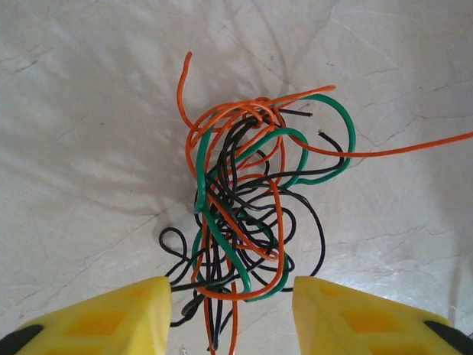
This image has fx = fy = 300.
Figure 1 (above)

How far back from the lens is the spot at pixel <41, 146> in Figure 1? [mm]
119 millimetres.

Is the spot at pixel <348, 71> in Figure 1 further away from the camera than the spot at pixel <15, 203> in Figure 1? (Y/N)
Y.

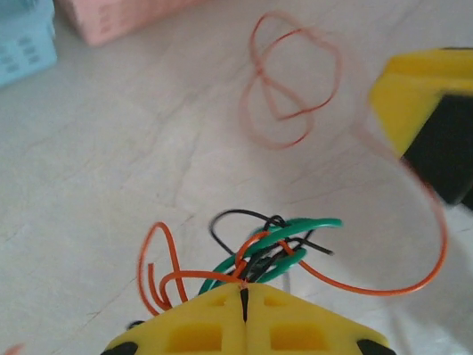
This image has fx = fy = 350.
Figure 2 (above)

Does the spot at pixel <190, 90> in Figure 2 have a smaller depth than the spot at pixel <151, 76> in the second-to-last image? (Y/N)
N.

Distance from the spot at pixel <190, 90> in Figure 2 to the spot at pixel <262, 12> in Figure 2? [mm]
105 millimetres.

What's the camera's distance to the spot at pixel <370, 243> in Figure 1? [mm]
208 millimetres.

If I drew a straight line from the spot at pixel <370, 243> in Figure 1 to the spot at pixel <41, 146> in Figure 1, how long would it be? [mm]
202 millimetres.

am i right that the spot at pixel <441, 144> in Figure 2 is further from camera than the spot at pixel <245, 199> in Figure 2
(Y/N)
N.

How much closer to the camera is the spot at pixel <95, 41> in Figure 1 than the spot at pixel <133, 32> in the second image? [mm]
164 millimetres.

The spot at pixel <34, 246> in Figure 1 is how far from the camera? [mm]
128 millimetres.

